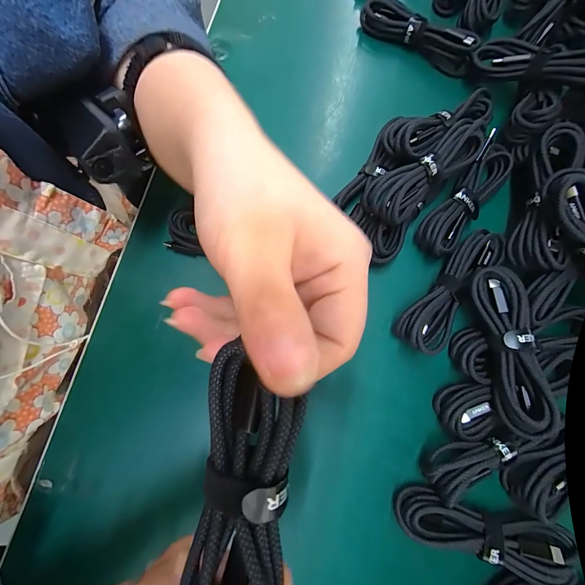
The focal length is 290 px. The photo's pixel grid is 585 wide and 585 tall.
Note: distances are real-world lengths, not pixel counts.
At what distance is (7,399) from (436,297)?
285mm

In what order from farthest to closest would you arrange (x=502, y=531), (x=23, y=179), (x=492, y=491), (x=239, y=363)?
1. (x=492, y=491)
2. (x=502, y=531)
3. (x=23, y=179)
4. (x=239, y=363)

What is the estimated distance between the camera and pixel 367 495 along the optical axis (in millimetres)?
208

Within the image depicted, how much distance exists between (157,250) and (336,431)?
205mm

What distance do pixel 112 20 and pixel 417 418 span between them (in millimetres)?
326

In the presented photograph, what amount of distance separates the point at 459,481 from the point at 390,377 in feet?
0.244

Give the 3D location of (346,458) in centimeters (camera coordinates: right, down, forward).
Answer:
(4.1, 12.5, 21.4)

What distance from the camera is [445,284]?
213 mm

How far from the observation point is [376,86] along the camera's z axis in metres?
0.281

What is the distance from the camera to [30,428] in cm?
19.3

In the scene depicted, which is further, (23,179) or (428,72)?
(428,72)

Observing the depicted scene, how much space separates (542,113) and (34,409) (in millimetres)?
425

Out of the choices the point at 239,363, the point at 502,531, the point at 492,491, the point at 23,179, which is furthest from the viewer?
the point at 492,491

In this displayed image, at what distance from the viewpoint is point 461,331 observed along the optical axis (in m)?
0.226

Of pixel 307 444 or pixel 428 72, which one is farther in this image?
pixel 428 72

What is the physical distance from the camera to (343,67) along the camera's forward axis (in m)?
0.276

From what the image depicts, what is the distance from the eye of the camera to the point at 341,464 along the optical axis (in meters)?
0.213

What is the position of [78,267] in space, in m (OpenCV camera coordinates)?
(-0.154, -0.018, 0.205)

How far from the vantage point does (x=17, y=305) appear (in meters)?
0.172

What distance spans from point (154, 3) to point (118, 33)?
1.22 inches

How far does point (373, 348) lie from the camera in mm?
228

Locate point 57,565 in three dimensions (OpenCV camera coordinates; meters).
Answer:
(-0.159, 0.184, 0.193)

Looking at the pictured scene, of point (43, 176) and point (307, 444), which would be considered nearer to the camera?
point (43, 176)
